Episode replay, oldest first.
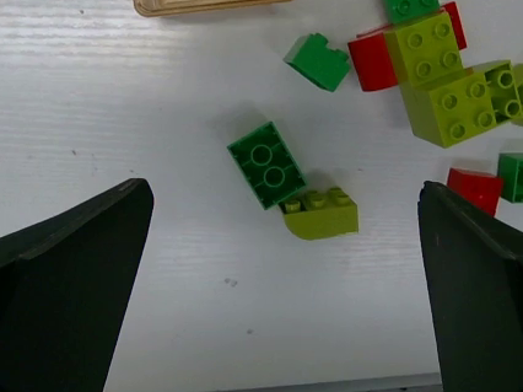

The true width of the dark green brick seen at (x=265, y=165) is 32 millimetres.
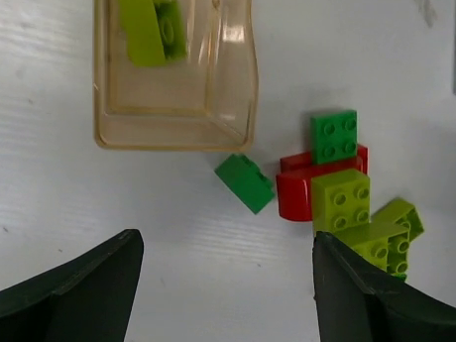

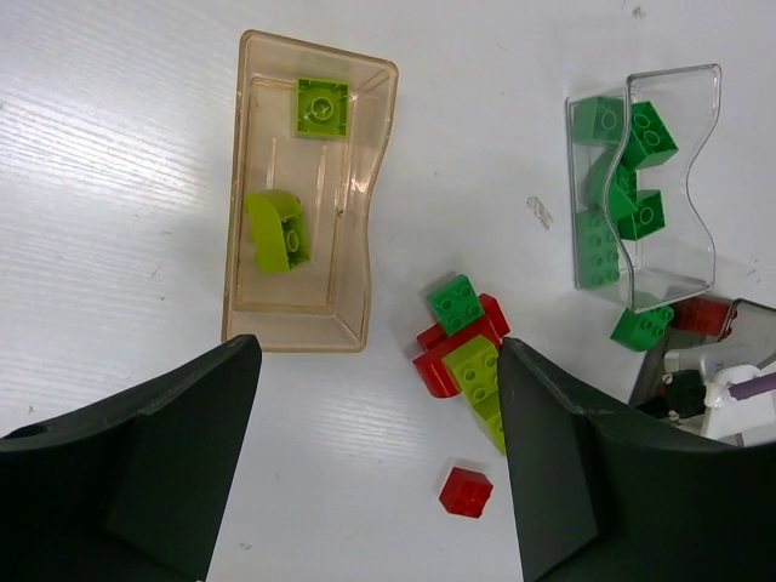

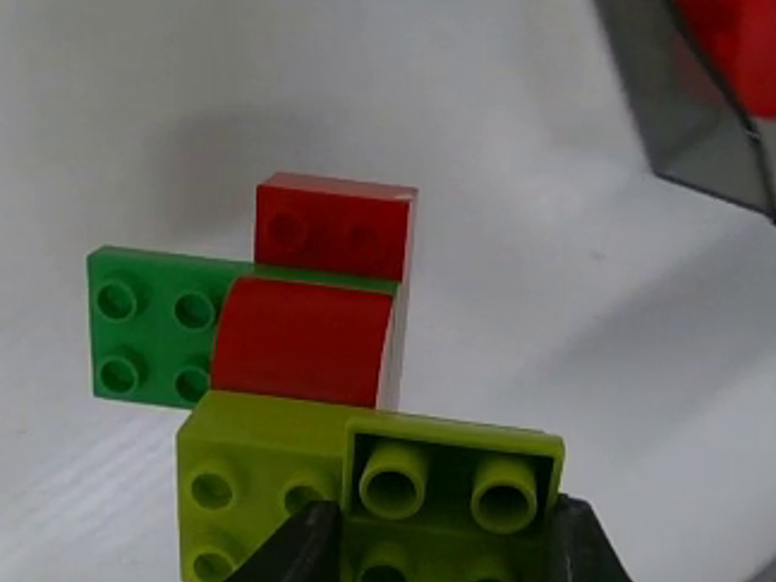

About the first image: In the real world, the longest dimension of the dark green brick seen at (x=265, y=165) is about 47 millimetres.
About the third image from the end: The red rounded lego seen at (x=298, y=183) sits 253 millimetres from the camera.
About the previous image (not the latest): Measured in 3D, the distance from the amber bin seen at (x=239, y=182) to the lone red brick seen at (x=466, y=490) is 289 millimetres.
